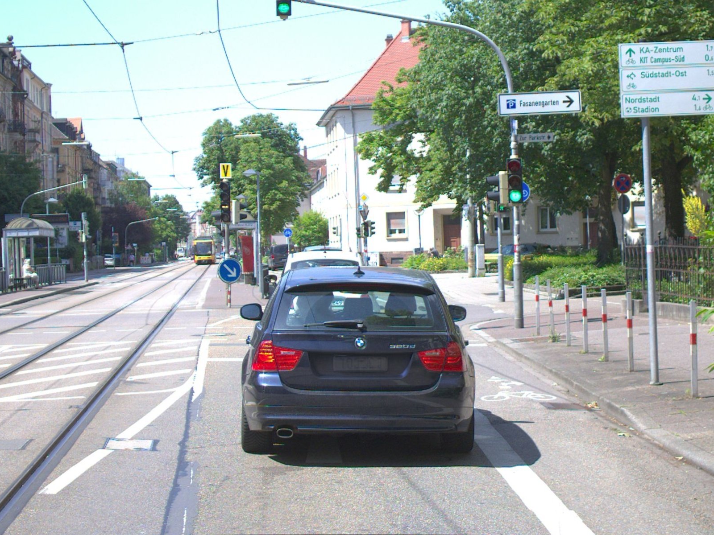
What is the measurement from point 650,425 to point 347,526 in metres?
5.42

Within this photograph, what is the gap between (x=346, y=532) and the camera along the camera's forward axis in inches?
333

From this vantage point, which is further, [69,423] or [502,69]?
[502,69]

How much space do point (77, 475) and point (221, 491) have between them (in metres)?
1.12

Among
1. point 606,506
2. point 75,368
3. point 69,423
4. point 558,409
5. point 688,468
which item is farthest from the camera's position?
point 75,368

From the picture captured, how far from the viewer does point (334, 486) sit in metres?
10.2

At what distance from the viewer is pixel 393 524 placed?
8737mm

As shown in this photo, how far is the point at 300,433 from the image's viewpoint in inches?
415

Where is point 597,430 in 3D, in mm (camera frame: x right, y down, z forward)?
(2124, 1423, 13522)

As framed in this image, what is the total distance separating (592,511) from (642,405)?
5558 mm

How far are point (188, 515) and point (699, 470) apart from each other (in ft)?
13.9

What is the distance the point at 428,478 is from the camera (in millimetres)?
10540

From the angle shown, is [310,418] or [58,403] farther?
[58,403]

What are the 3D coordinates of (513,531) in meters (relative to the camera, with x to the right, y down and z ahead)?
(0.87, 1.47, 8.56)

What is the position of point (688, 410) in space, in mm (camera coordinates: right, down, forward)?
(3012, 1297, 13955)

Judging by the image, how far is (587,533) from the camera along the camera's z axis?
337 inches

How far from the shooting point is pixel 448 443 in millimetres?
10742

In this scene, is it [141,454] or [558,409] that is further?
[558,409]

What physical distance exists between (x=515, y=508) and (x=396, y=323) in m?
1.88

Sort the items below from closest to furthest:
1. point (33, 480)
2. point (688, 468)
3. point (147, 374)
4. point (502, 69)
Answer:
point (33, 480)
point (688, 468)
point (147, 374)
point (502, 69)

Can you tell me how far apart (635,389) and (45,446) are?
667 cm

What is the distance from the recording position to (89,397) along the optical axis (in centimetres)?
1573

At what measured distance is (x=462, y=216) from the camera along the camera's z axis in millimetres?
77807
